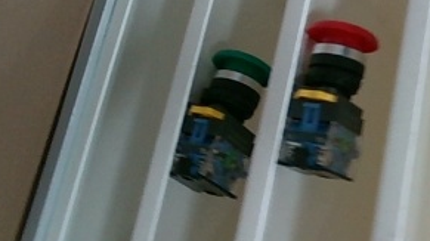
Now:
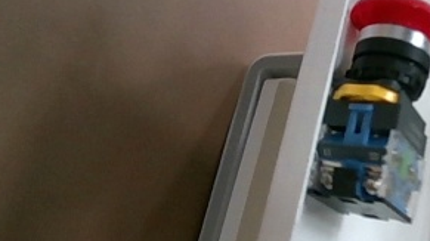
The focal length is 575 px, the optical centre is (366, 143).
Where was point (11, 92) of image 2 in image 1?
out of view
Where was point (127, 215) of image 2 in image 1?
out of view
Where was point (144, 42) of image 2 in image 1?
out of view
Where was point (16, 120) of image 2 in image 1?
out of view
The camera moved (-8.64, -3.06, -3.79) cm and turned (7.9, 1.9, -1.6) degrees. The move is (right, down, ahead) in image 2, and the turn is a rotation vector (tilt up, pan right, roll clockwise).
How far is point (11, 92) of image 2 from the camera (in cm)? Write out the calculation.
Same point in image 1: out of view, so can't triangulate
Estimated depth ≈ 24.9 cm
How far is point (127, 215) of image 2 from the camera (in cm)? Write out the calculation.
Same point in image 1: out of view, so can't triangulate
Estimated depth ≈ 31.6 cm
